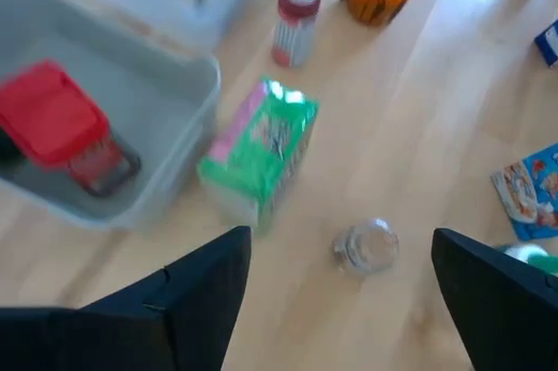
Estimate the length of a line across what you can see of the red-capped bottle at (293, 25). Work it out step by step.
Actual size ≈ 3.1 cm
Edge pixels: (277, 23), (314, 28)
Apparent size = √((314 - 277)² + (28 - 23)²) = 37 px
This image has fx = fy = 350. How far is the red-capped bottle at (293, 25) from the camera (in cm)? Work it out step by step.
Depth = focal length × actual size / apparent size = 350 × 3.1 / 37 = 29.3 cm
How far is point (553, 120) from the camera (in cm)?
38.6
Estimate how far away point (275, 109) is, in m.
0.193
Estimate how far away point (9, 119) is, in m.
0.201
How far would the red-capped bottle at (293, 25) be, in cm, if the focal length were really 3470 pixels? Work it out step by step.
Depth = focal length × actual size / apparent size = 3470 × 3.1 / 37 = 290.7 cm
